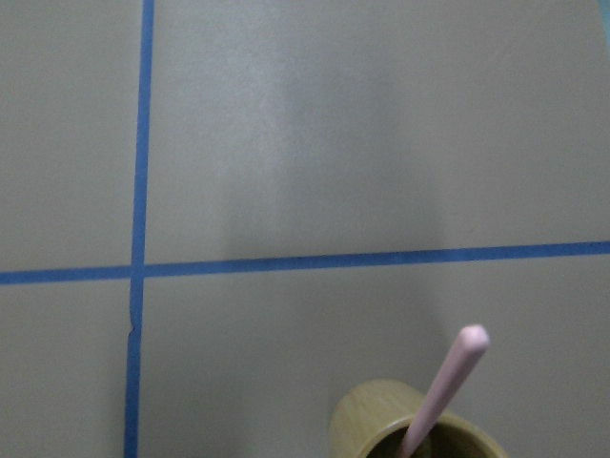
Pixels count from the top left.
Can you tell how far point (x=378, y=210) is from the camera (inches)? The camera is separated from point (x=378, y=210) by 13.9 inches.
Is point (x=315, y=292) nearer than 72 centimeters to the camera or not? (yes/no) yes
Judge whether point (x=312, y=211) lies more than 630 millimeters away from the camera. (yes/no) no
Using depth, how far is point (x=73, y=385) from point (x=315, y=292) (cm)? distance from point (x=73, y=385) to point (x=315, y=292) is roughly 19.0 centimeters
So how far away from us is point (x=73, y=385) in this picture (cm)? The estimated depth of point (x=73, y=385) from the camera is 32.3 centimeters.
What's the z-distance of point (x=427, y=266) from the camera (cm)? Point (x=427, y=266) sits 34.5 centimeters from the camera.
